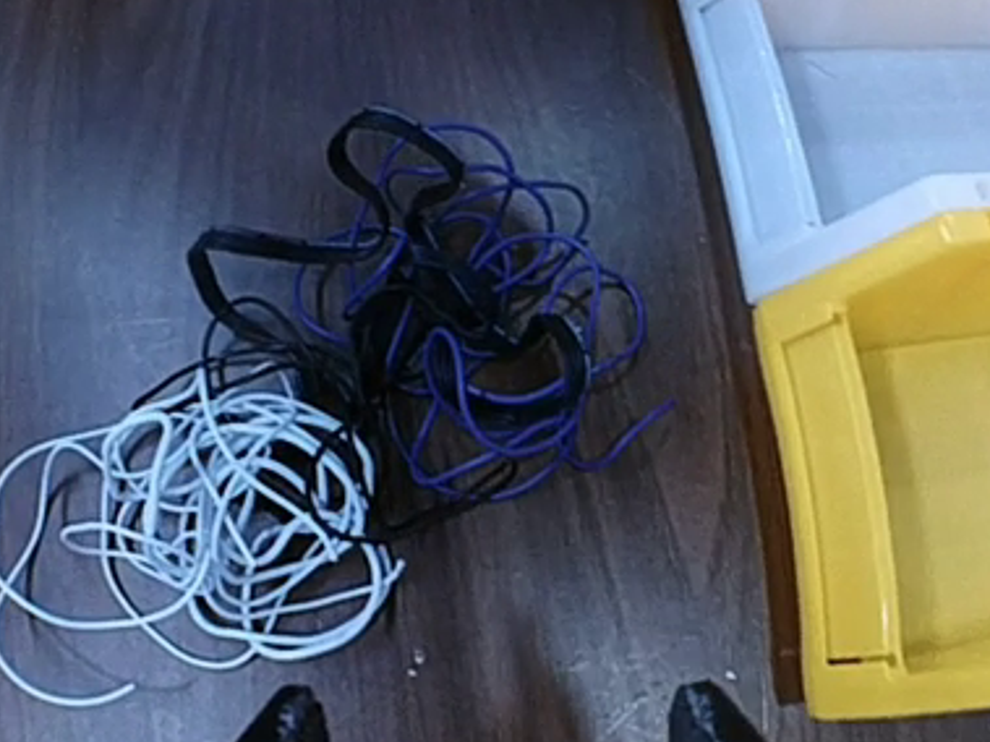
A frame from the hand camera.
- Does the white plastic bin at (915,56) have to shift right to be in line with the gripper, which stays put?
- No
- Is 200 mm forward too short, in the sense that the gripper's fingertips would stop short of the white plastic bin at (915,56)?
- Yes
